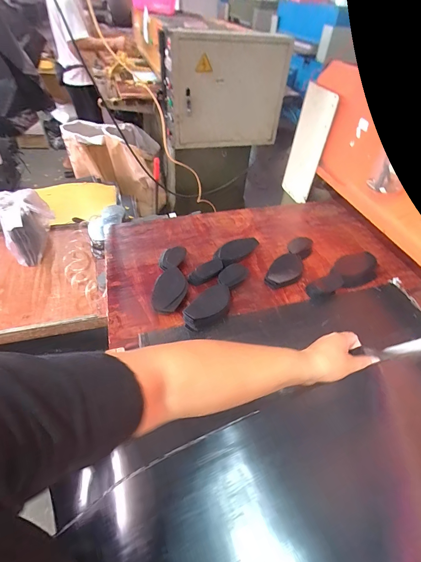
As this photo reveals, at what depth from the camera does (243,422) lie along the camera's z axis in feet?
1.246

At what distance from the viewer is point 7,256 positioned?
1.004m

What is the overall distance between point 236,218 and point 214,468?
674 millimetres

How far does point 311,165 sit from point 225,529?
37.82 inches

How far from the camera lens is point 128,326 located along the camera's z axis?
597 mm

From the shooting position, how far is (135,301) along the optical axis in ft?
2.119

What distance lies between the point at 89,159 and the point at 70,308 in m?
1.867

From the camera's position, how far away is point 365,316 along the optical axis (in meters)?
0.624

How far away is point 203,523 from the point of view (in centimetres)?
32.3

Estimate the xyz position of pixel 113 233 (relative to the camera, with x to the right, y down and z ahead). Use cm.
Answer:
(-26.6, -13.0, 82.6)

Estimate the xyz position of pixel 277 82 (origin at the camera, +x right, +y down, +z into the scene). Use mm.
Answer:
(343, -1008, 1525)

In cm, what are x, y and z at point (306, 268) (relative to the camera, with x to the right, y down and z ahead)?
(23.6, -3.0, 73.8)

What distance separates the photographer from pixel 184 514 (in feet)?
1.088

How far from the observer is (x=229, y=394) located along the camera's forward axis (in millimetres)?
326

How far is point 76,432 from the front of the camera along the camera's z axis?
21.1cm

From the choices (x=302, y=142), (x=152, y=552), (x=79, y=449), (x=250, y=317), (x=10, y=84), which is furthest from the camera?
(x=302, y=142)

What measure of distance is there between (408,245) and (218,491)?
617 millimetres

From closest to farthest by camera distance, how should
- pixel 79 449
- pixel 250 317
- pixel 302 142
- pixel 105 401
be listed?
pixel 79 449
pixel 105 401
pixel 250 317
pixel 302 142

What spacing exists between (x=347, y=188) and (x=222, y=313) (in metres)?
0.546

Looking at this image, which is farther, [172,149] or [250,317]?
[172,149]

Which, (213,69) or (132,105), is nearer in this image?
(213,69)

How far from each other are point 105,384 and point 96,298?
2.398 feet

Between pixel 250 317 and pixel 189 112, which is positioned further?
pixel 189 112
